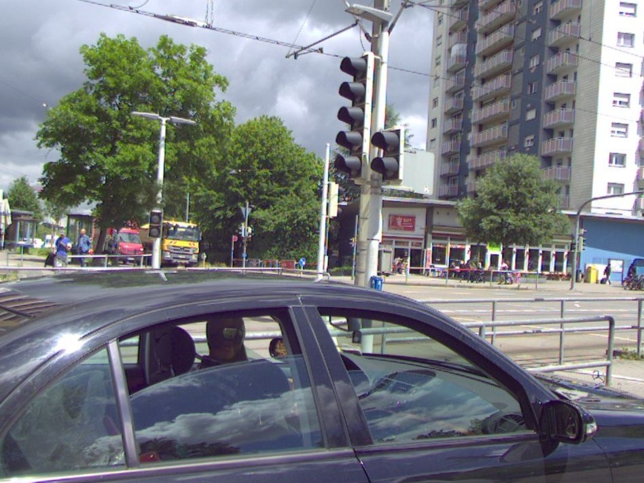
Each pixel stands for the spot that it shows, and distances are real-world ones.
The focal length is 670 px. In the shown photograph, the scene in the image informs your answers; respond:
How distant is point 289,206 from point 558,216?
21.8 metres

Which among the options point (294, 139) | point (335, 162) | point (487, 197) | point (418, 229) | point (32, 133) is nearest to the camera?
point (335, 162)

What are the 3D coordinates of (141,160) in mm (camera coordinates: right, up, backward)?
(-7621, 3258, -27610)

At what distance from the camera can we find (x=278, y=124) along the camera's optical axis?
64734mm

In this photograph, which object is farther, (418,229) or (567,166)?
(567,166)

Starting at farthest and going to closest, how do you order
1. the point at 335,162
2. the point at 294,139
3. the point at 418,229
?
the point at 294,139
the point at 418,229
the point at 335,162

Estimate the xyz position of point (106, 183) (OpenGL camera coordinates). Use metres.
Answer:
(-9.83, 2.55, -29.71)

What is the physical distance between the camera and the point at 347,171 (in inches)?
308

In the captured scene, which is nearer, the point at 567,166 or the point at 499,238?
the point at 499,238

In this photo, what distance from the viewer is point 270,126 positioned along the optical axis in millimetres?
63858

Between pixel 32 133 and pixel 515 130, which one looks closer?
pixel 32 133

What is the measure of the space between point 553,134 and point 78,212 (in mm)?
53521

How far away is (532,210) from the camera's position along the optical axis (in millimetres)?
50632

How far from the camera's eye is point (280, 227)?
59.6m

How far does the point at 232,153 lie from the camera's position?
6304 cm

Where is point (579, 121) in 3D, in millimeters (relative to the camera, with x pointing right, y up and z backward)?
(24849, 11230, -68539)

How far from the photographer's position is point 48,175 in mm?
30320

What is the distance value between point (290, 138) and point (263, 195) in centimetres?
697

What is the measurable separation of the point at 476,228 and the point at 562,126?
86.1 feet

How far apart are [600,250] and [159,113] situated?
46.9 m

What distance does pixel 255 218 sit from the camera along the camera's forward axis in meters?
61.0

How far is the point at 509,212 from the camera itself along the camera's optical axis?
4939 cm

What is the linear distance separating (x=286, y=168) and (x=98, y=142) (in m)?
35.0
